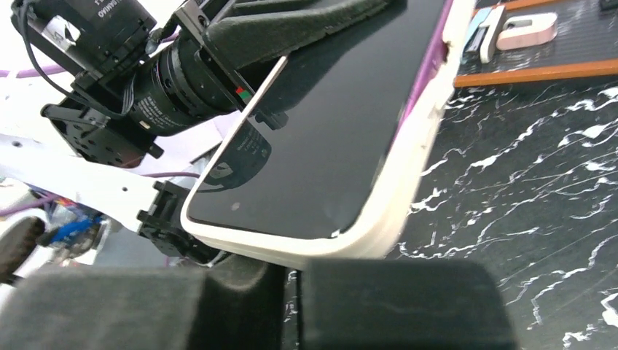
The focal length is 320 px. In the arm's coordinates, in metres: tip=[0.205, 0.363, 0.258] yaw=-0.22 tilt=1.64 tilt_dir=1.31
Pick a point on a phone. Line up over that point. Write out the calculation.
Phone: pixel (301, 195)
Where the gripper would land: (292, 215)
Gap right in the image ≈ 0.034 m
Gap up in the image ≈ -0.044 m (measured in the arm's xy plane; from this camera angle, the point appears above the landing spot)
Image right, in the arm's axes = (cos(yaw), sin(yaw)) = (cos(-0.22), sin(-0.22)) = (0.976, -0.218)
Image up, in the arm's axes = (-sin(yaw), cos(yaw)) = (0.218, 0.976)
Move = gap right × image right + gap up × image up = 0.034 × (0.976, -0.218) + (-0.044) × (0.218, 0.976) = (0.024, -0.050) m
Goal = tip + move = (0.205, 0.363) + (0.024, -0.050) = (0.229, 0.313) m
Length of the move = √(0.024² + (-0.050)²) = 0.055 m
Lined up to begin with (within 0.02 m)? 0.055 ≥ 0.02, so no
